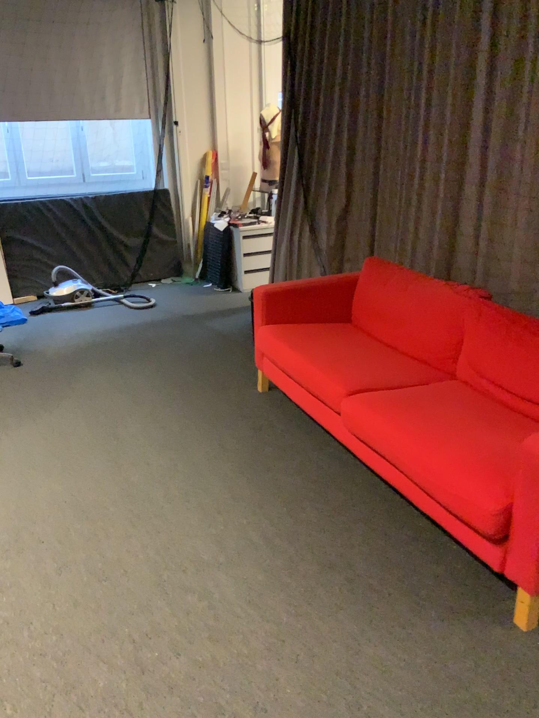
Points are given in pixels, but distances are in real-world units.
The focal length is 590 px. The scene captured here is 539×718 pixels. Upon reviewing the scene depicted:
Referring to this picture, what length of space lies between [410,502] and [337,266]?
2.35 m

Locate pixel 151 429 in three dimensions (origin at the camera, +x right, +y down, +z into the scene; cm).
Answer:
(-61, 41, 310)

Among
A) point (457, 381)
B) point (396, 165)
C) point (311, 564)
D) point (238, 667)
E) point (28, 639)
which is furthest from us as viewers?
point (396, 165)

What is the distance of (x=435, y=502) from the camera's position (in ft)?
6.84

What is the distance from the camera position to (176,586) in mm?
2043

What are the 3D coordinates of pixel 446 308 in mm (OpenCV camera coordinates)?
(847, -203, 2818)

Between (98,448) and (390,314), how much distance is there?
1647mm

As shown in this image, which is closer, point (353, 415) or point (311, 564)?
point (311, 564)

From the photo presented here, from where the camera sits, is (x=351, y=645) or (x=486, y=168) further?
(x=486, y=168)

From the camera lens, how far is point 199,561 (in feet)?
7.09

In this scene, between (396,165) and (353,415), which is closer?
(353,415)

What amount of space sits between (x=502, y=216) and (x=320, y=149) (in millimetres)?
1611

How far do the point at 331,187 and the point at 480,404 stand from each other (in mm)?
2234

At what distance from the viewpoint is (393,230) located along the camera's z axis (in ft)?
12.4

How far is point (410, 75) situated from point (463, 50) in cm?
41

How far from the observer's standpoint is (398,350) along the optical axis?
306cm

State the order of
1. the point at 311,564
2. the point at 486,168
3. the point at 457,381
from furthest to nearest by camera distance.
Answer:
the point at 486,168 → the point at 457,381 → the point at 311,564

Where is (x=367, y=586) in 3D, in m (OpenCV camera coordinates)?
(0.34, 0.80, 2.02)

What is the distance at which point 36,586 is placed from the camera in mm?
2061

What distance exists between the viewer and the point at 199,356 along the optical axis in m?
4.05

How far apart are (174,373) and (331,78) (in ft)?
7.39

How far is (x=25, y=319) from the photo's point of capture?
15.9ft

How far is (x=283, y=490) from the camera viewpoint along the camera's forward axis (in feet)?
8.42
